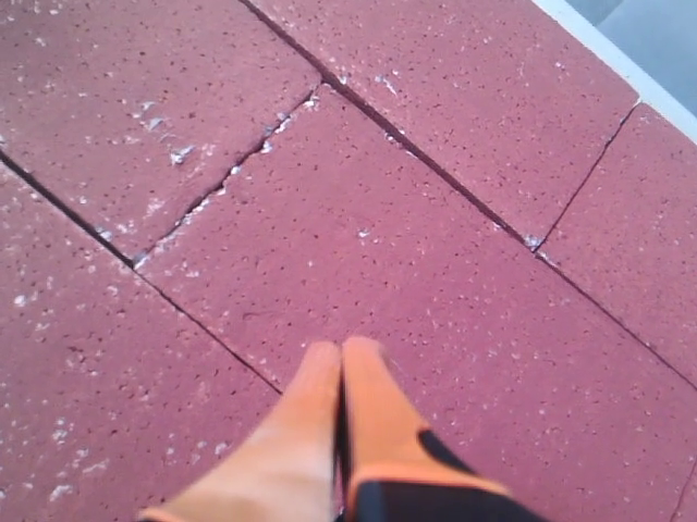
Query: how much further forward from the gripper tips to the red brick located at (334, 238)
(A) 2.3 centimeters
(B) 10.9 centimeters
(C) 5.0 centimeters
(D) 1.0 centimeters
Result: (B) 10.9 centimeters
